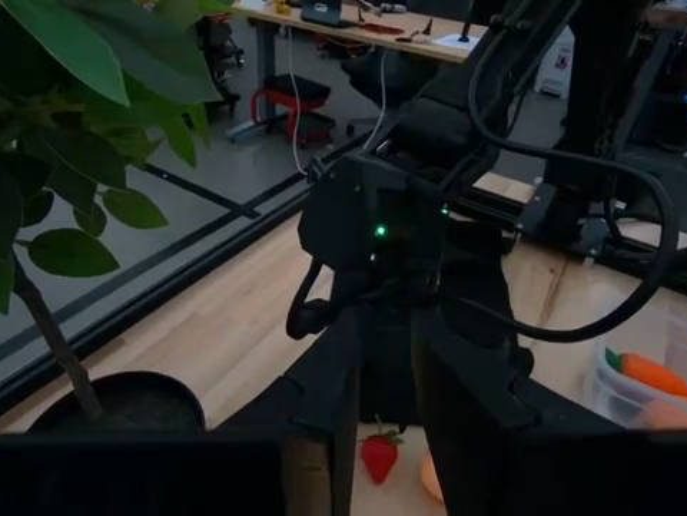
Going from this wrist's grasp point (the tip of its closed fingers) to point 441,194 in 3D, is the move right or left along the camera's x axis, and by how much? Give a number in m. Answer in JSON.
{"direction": "right", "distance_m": 0.058}

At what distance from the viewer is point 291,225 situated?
708 mm

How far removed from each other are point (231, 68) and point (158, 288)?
348.9cm

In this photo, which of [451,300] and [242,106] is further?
[242,106]

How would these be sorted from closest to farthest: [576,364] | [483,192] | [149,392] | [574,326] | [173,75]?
[173,75]
[149,392]
[576,364]
[574,326]
[483,192]

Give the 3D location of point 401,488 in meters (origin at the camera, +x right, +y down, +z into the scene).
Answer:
(0.050, 0.198, 0.395)

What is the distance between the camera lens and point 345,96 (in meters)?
3.424

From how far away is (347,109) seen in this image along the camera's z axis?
3290 mm

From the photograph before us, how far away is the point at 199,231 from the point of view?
2.171 meters

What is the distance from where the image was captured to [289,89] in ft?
9.694

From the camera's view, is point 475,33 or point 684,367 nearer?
point 684,367

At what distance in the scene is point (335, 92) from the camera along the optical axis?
346.8 cm

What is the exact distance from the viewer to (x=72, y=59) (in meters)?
0.096

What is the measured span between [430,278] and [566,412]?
0.296 metres

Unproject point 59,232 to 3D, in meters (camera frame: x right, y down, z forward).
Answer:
(-0.104, -0.009, 0.169)

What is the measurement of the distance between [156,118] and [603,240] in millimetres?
707

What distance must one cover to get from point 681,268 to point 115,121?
732 mm

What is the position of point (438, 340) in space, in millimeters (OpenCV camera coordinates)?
(19, 16, 91)

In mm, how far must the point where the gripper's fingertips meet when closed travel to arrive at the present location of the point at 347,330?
17

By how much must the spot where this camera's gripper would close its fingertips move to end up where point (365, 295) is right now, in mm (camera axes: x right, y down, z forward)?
(6, 8, 229)

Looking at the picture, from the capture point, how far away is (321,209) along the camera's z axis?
12.67 inches

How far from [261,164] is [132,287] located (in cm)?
123.7

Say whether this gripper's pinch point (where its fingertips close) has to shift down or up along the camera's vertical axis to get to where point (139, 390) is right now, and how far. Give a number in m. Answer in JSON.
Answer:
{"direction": "down", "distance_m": 0.081}

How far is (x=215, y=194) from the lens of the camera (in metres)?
2.454

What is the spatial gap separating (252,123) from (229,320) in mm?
2809

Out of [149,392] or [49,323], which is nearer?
[49,323]

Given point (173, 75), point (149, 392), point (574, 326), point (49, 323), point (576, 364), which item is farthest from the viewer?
point (574, 326)
